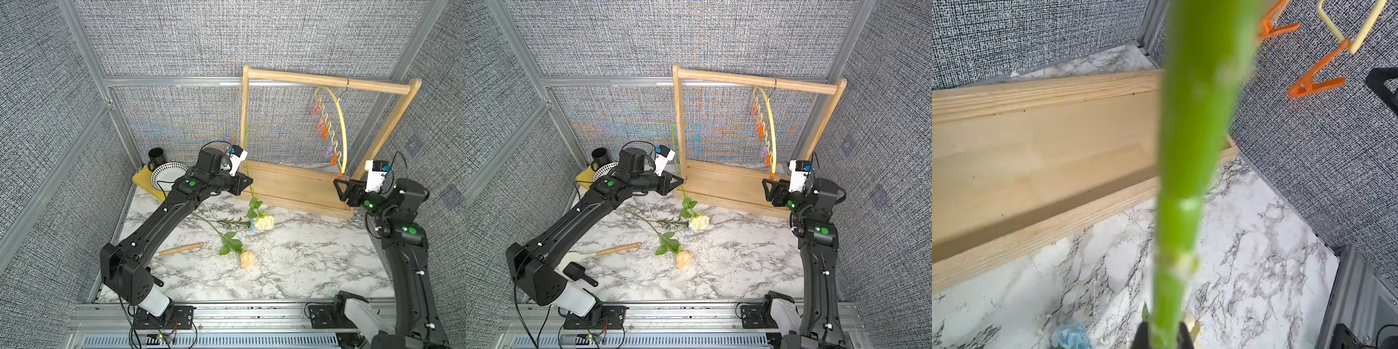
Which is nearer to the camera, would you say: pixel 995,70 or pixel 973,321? pixel 973,321
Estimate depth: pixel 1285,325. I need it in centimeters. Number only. 48.7
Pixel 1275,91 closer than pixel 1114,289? no
